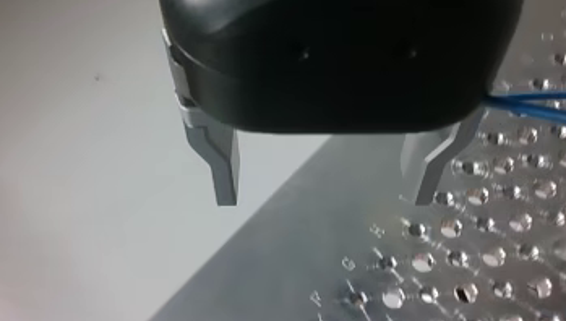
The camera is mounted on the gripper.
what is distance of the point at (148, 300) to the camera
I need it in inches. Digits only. 36.4
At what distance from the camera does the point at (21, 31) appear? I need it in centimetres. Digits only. 137.9
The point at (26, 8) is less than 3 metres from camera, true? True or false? True
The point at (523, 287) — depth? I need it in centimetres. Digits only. 19.4
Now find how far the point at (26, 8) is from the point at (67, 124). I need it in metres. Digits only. 0.481
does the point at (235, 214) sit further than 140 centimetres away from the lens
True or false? False
